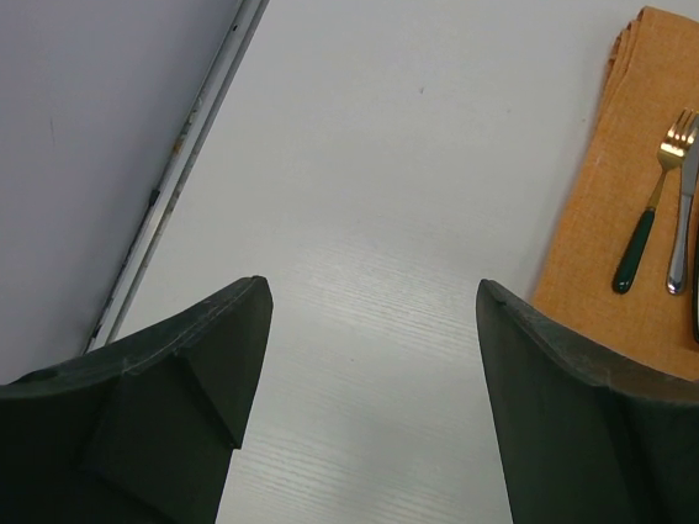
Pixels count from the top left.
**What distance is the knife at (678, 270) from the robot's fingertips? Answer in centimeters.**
roughly 38 centimetres

